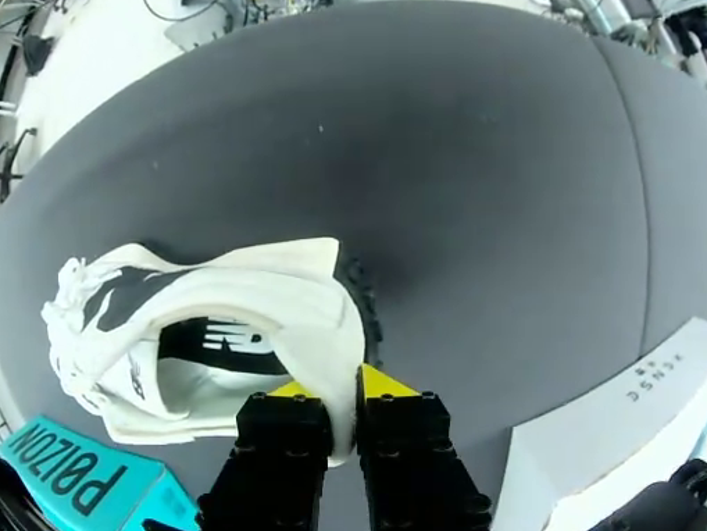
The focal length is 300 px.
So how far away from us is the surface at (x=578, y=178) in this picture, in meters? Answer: Around 0.185 meters
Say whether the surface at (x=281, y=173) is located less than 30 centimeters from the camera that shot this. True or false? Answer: True
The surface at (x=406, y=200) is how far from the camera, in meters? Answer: Around 0.191 meters
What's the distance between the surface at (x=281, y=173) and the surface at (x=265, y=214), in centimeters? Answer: Around 3.1 centimeters
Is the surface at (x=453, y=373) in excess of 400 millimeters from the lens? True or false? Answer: False
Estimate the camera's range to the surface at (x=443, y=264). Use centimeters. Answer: Around 19.7 centimeters
